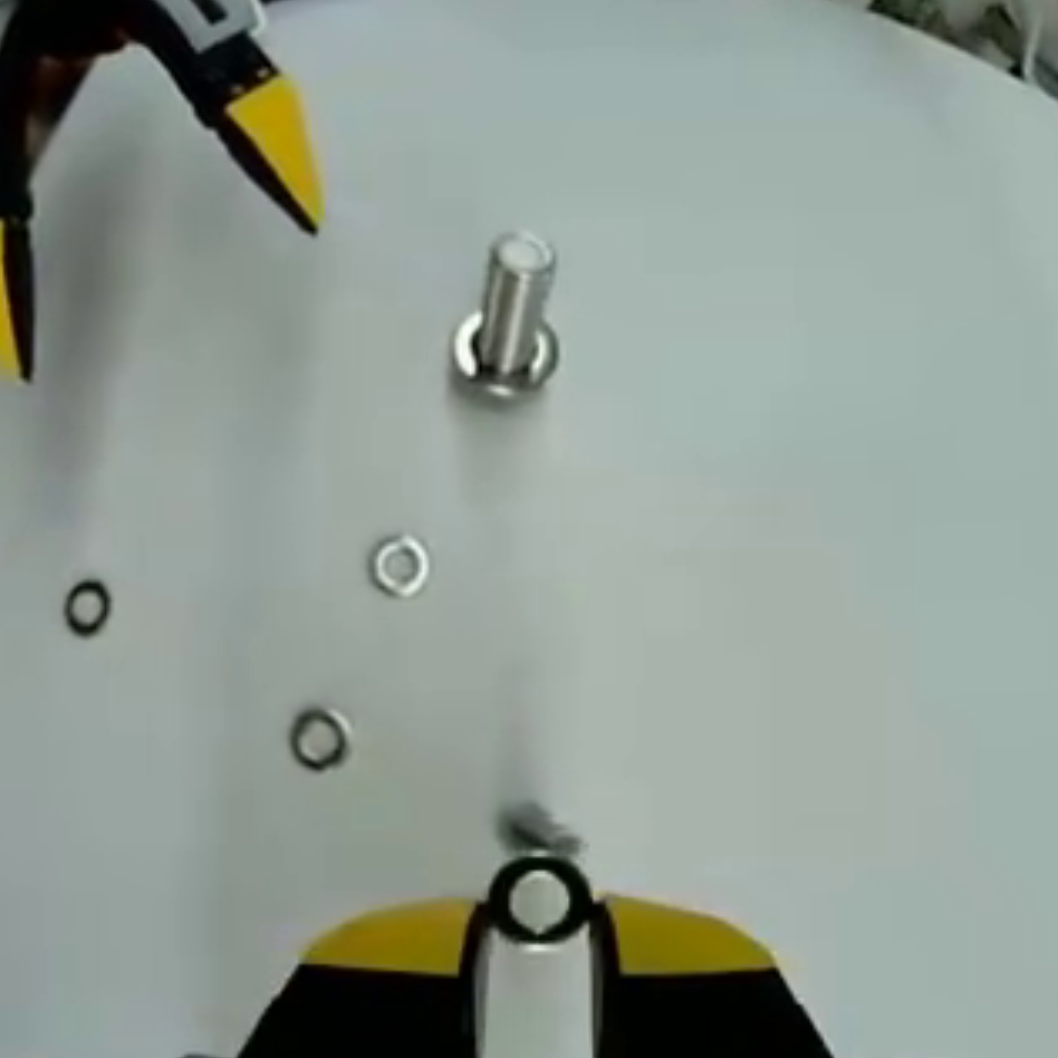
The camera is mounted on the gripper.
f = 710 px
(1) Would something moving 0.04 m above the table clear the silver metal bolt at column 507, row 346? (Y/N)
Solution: N
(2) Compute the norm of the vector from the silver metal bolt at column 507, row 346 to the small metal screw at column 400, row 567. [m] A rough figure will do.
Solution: 0.08
